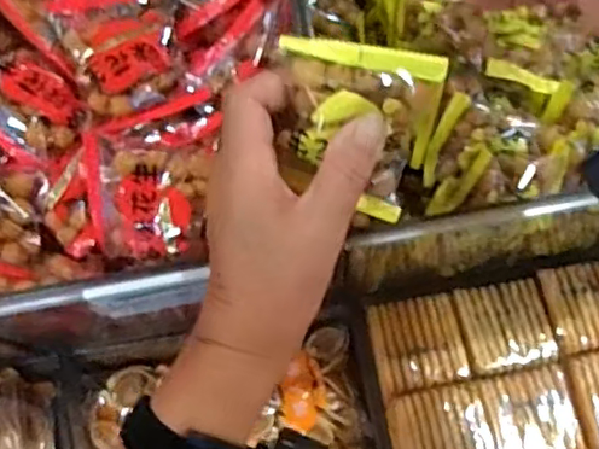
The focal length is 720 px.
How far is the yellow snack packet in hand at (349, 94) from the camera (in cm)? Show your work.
Endpoints: (366, 44), (366, 218)
Physical span: about 8.7 cm
Span in pixels = 218 - 44 = 174 px
Distance = focal length * physical span / span in pixels = 720 * 8.7 / 174 = 36.0 cm
